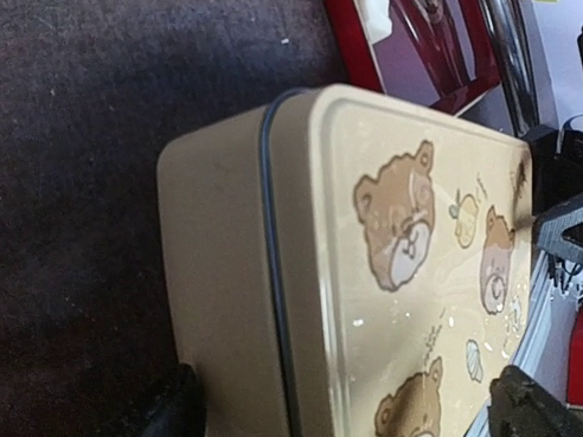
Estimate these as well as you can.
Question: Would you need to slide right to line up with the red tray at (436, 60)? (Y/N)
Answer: Y

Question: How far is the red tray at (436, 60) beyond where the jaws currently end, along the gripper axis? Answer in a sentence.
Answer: The fingertips would come level with the red tray at (436, 60) after a forward move of 19.9 cm.

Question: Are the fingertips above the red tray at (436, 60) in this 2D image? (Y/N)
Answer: N.

